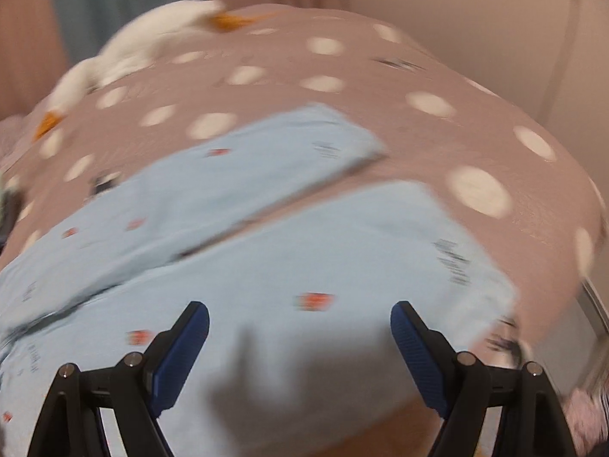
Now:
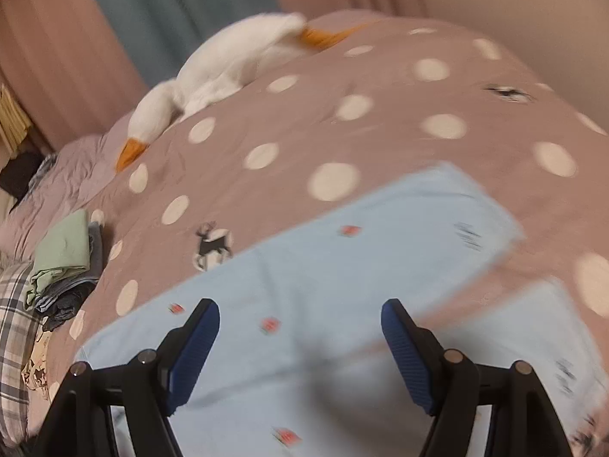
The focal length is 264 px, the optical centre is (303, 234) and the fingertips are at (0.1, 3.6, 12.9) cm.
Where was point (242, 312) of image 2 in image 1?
[115, 220]
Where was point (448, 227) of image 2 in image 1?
[309, 145]
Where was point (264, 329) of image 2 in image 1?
[129, 228]
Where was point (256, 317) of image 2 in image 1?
[126, 221]
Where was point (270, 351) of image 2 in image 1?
[131, 243]
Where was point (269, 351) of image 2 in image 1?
[131, 243]
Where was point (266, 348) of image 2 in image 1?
[128, 241]
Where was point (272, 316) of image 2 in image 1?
[139, 217]
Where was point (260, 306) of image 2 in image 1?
[132, 213]
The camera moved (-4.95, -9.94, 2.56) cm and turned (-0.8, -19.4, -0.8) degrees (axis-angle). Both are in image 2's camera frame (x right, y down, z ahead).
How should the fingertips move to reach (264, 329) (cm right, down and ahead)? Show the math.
In image 1: (129, 228)
Lens distortion: noticeable, but triangulation still works here
With the camera's turn undone = (129, 228) rotated by (0.8, 19.4, 0.8) degrees = (237, 224)
Disparity in y = 224 - 329 = -105 px
Pixels from centre = 224 - 234 = -10 px
Depth = (focal length * move down - pixels from centre * move ahead) / disparity = (264 * (-9.94) - (-10) * 2.56) / (-105) = (-2624.16 - (-25.6)) / (-105) = -2598.56 / (-105) = 24.7 cm
Right of the camera: about -3.9 cm
Down from the camera: about 9.4 cm
Offset = (right, down, depth) - fingertips = (-3.9, 9.4, 24.7) - (0.1, 3.6, 12.9) = (-4.0, 5.8, 11.8) cm
Between the fingers? no
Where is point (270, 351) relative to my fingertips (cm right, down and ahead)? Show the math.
In image 1: (131, 243)
Lens distortion: noticeable, but triangulation still works here
With the camera's turn undone = (131, 243) rotated by (0.8, 19.4, 0.8) degrees = (239, 237)
Disparity in y = 237 - 351 = -114 px
Pixels from centre = 237 - 234 = 3 px
Depth = (focal length * move down - pixels from centre * move ahead) / disparity = (264 * (-9.94) - 3 * 2.56) / (-114) = (-2624.16 - 7.68) / (-114) = -2631.84 / (-114) = 23.1 cm
Right of the camera: about -3.1 cm
Down from the camera: about 11.0 cm
Offset = (right, down, depth) - fingertips = (-3.1, 11.0, 23.1) - (0.1, 3.6, 12.9) = (-3.2, 7.4, 10.2) cm
Between the fingers? no
